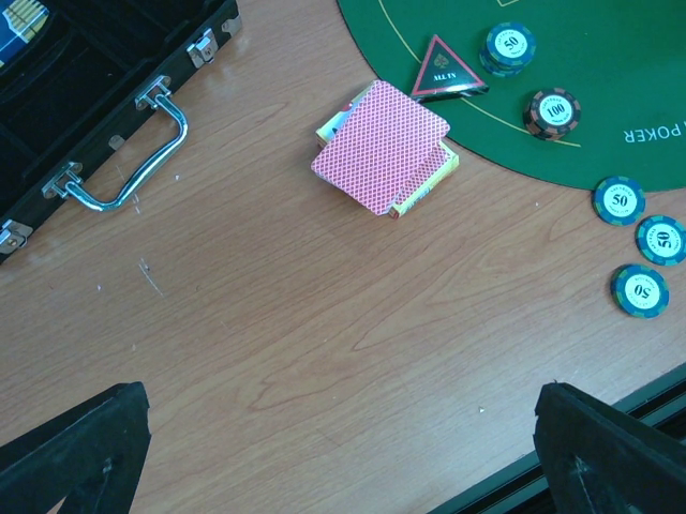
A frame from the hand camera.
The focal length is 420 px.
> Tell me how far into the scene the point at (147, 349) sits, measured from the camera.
0.309 metres
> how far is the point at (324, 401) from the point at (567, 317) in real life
0.192 metres
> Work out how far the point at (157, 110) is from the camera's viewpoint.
0.346 metres
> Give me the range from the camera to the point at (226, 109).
0.348 metres
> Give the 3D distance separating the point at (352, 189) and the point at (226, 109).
0.137 metres
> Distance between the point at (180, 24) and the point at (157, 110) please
0.070 metres
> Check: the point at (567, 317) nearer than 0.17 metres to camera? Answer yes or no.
no
